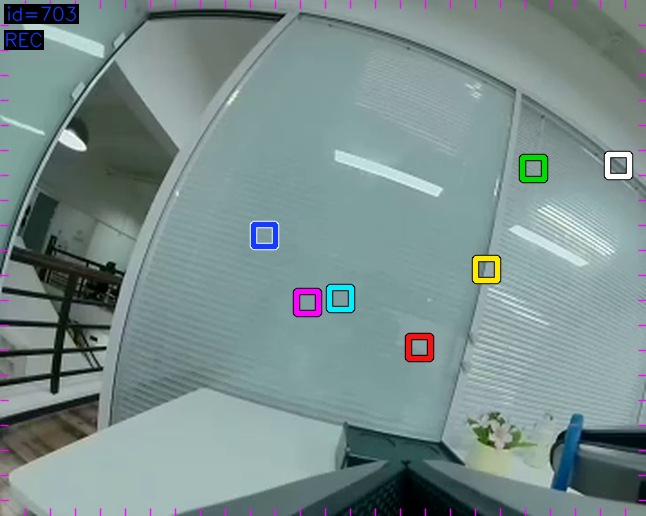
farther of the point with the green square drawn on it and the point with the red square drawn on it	point with the green square drawn on it
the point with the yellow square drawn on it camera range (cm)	82.8
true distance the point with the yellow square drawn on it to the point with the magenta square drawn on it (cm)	61.3
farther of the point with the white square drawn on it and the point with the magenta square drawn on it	point with the white square drawn on it
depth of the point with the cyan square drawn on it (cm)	84.3
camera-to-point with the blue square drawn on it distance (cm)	91.4
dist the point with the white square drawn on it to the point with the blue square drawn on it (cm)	184.5
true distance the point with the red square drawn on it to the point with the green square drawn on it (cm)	93.1
